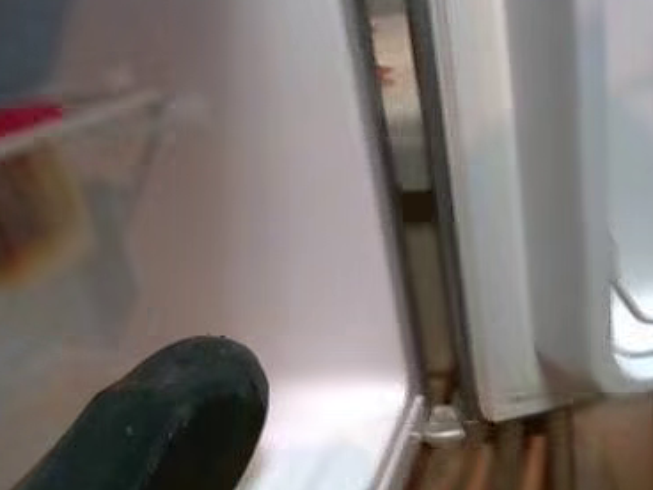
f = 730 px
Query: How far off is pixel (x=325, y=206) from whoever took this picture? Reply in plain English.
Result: Close to 0.391 metres.
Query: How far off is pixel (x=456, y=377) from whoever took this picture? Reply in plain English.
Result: Close to 0.420 metres.
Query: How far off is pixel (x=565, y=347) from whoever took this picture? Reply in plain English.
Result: Close to 0.372 metres.
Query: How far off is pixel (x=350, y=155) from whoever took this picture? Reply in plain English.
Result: Close to 0.377 metres.
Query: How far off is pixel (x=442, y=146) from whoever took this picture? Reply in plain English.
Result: Close to 0.363 metres.
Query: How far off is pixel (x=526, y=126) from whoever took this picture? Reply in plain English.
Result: Close to 0.343 metres.
